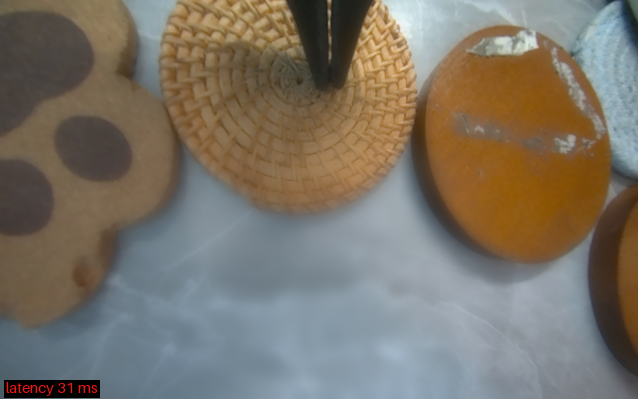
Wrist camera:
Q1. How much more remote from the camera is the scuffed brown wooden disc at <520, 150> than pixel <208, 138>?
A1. approx. 0.9 inches

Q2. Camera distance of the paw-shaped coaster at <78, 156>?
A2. approx. 3.0 inches

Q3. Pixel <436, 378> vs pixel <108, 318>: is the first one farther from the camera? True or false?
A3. true

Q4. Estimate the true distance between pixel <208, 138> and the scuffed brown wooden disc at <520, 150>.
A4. approx. 5.5 inches

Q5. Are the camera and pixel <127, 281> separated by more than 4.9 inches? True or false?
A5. false

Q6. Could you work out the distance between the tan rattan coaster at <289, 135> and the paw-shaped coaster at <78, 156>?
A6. approx. 2.8 inches

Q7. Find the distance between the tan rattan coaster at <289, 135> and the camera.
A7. approx. 3.6 inches

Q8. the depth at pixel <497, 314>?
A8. approx. 4.4 inches

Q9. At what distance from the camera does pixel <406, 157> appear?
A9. approx. 4.2 inches

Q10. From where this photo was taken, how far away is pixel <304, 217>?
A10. approx. 3.8 inches

